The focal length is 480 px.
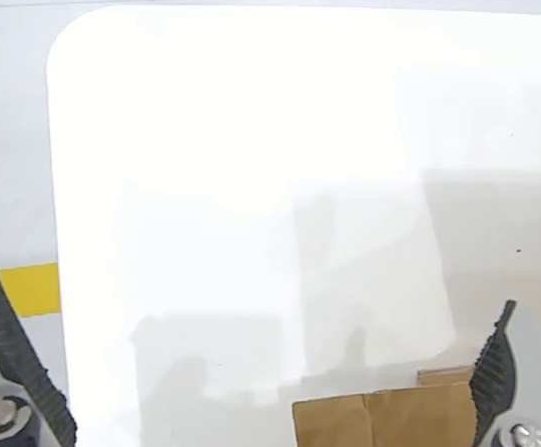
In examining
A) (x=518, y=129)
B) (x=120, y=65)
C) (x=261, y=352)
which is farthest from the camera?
(x=518, y=129)

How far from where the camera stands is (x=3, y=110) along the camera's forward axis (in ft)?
3.331

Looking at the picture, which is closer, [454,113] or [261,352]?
[261,352]

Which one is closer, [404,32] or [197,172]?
[197,172]

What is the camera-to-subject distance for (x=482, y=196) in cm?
33.2

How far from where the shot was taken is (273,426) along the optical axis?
0.249m

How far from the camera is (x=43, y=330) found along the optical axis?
86.7 centimetres

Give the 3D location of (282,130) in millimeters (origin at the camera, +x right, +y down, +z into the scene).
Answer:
(7, -59, 319)

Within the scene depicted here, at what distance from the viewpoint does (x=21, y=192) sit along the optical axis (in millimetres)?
964

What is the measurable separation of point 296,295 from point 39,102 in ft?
3.110

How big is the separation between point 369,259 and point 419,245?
1.44 inches

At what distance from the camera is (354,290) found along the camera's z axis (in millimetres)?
288

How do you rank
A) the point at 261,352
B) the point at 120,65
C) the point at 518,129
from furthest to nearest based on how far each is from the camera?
the point at 518,129 > the point at 120,65 > the point at 261,352

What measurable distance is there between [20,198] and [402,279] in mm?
887

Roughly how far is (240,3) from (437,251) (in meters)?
1.060

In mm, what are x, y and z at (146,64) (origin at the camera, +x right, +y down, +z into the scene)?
(-79, -100, 316)

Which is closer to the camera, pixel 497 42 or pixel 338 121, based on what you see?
pixel 338 121

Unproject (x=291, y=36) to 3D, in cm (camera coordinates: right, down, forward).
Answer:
(1.4, -12.8, 34.8)

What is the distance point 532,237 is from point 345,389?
17.4 centimetres

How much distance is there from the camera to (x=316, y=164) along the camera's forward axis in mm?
315

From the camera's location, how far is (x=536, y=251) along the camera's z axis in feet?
1.067

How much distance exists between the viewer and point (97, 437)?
229mm

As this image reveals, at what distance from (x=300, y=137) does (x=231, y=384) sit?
0.162 meters
